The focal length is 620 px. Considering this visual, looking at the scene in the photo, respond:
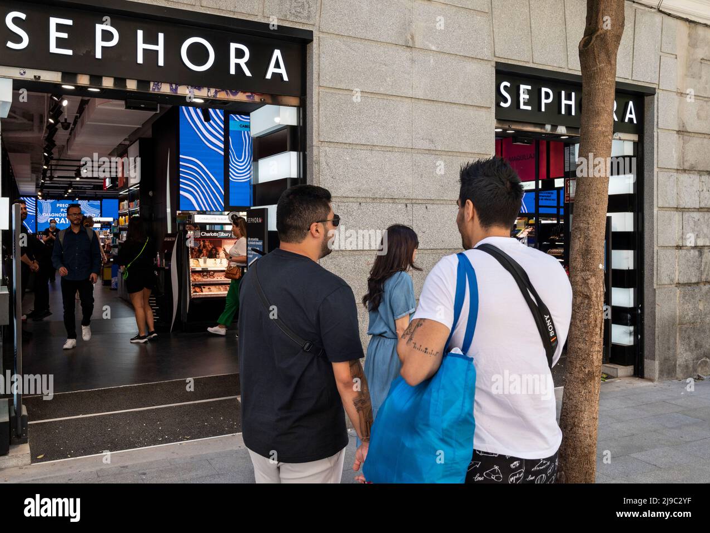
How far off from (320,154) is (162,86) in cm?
146

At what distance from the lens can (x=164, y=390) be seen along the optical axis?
6410 millimetres

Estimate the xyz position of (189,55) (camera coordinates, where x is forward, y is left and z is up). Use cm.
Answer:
(520, 140, 177)

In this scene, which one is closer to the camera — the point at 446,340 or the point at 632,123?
the point at 446,340

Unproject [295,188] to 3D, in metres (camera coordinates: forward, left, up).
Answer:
(2.45, 0.24, 0.31)

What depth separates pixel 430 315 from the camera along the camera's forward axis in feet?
6.30

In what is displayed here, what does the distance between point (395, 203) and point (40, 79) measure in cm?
319

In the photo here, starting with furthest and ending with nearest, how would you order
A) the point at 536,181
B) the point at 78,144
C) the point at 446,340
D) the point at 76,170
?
the point at 76,170
the point at 78,144
the point at 536,181
the point at 446,340

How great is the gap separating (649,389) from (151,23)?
6580 millimetres

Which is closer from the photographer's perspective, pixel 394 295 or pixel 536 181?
pixel 394 295

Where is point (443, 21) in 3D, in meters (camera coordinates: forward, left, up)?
(6.27, -0.90, 2.49)

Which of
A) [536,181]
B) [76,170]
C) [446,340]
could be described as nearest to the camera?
[446,340]

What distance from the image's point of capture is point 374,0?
5.89 metres

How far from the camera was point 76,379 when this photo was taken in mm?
6794

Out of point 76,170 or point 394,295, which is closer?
point 394,295

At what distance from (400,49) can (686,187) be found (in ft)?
14.5

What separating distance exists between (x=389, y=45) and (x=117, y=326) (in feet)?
24.6

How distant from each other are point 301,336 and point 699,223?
7486 millimetres

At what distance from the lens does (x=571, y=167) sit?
8387 mm

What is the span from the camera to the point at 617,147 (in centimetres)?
799

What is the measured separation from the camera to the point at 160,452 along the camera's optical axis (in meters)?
4.82

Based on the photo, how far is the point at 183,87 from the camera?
5.22m
